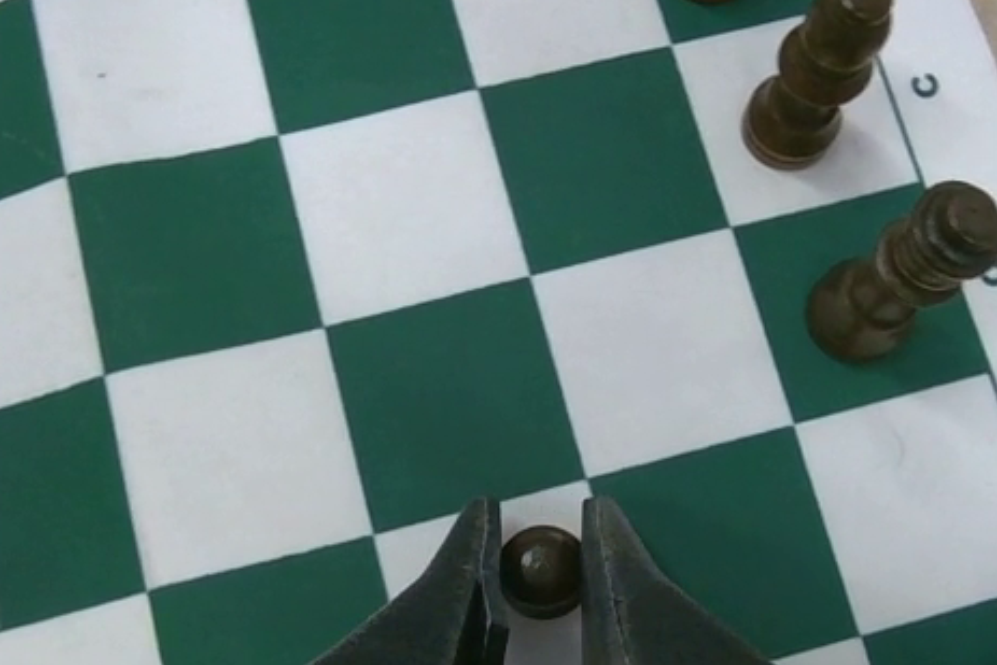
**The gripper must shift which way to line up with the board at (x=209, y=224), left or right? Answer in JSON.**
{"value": "left"}

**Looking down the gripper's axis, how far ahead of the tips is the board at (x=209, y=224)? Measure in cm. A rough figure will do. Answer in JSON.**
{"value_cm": 5}

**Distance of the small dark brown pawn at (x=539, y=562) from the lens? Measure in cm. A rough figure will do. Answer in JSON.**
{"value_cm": 14}

